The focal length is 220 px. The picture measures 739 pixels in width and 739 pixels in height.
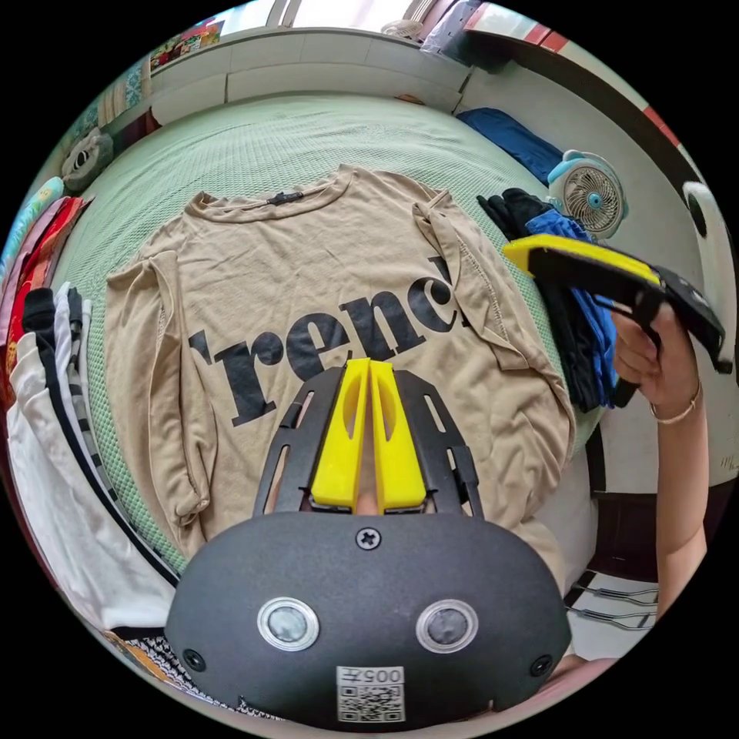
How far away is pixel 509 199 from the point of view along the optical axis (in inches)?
10.74

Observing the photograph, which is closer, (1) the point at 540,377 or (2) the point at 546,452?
(2) the point at 546,452

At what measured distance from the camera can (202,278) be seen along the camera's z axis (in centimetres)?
18.7

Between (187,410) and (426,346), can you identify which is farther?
(426,346)

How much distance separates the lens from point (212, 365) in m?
0.18

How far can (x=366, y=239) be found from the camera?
0.831ft

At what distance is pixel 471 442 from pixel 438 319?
15.0 cm

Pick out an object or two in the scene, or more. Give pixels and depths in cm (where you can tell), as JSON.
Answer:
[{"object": "green bed", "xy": [269, 139]}, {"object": "light brown t-shirt", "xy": [308, 261], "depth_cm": 22.8}]

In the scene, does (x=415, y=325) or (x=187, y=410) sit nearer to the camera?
(x=187, y=410)

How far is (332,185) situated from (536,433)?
18.47 inches

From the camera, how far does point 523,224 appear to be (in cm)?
27.3

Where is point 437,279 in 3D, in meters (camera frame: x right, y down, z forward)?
(0.084, -0.127, 0.263)

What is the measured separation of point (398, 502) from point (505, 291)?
1.133 feet

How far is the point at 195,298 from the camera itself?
0.18 metres

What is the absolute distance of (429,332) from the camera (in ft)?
0.81

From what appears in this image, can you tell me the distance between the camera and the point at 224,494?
0.17 meters

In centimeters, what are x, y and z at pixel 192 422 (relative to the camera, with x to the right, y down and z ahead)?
(-17.3, 4.5, 16.1)

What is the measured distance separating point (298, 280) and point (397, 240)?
14.9 centimetres
